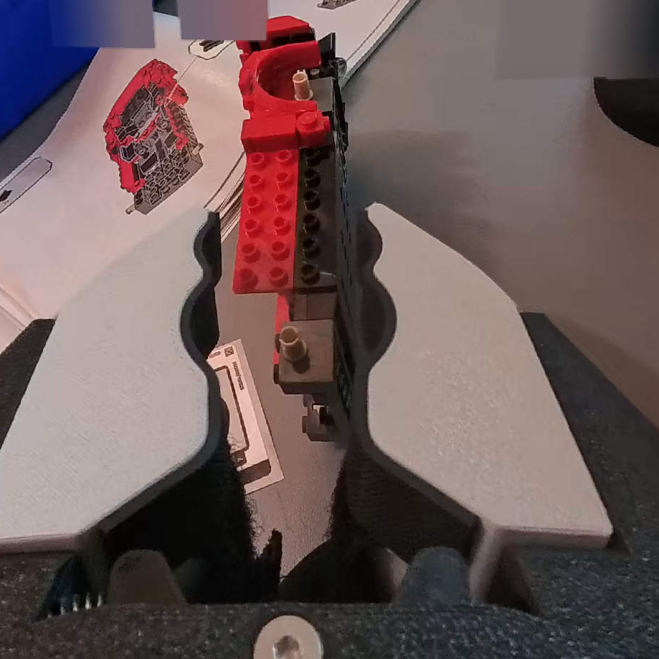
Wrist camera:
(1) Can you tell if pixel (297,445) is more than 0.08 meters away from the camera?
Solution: Yes
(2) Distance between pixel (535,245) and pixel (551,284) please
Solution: Roughly 0.016 meters in a straight line.
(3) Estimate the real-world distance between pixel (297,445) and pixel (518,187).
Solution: Somewhere around 0.123 meters.
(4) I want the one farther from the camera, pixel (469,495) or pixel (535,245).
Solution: Pixel (535,245) is the more distant one.
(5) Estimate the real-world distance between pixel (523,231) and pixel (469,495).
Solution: Straight line: 0.155 meters.
